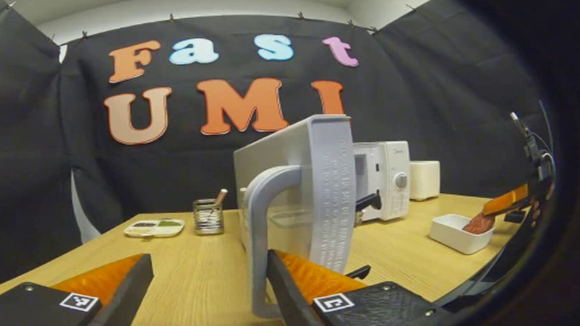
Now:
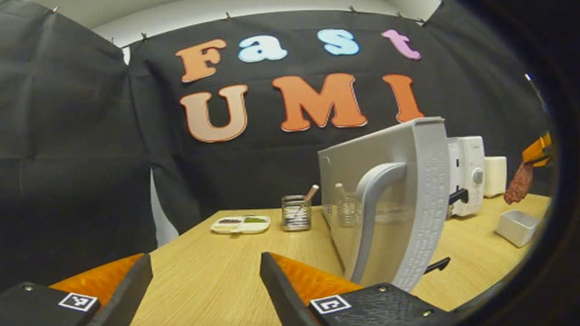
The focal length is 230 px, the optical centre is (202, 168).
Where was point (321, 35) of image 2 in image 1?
[258, 39]
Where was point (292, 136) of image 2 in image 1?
[211, 139]
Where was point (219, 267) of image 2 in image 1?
hidden
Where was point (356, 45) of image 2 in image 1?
[291, 50]
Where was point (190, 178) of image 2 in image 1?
[110, 180]
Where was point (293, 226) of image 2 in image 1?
[207, 230]
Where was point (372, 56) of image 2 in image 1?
[305, 61]
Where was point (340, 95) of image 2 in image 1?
[264, 100]
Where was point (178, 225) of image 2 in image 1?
[100, 229]
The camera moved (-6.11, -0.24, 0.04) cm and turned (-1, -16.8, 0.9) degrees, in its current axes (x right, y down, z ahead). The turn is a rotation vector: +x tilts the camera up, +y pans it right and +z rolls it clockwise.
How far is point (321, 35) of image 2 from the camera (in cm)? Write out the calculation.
In image 1: (258, 39)
Lens distortion: too large to triangulate
Estimated depth ≈ 84.5 cm
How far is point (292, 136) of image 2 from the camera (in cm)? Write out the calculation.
In image 1: (211, 139)
Lens distortion: too large to triangulate
Estimated depth ≈ 90.9 cm
